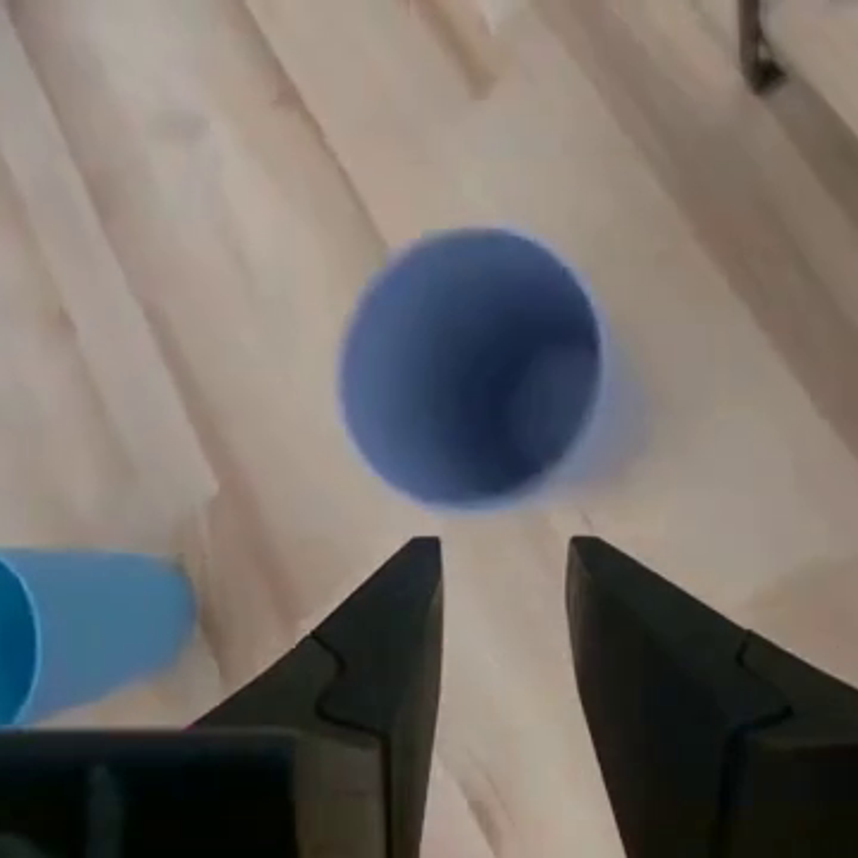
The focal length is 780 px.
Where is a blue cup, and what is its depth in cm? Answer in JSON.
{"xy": [44, 628], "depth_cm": 29.7}
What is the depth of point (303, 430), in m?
0.375
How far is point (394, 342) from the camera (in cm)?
23.9
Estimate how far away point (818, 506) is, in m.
0.284
